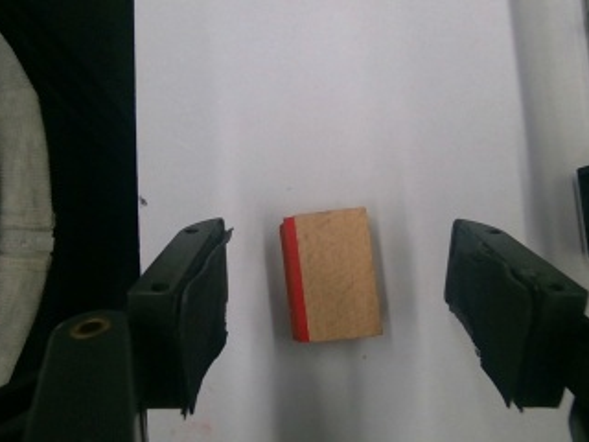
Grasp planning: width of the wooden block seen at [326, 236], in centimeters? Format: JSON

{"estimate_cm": 2.4}

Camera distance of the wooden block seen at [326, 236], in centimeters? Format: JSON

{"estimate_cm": 11.1}

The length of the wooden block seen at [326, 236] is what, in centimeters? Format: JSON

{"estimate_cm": 3.5}

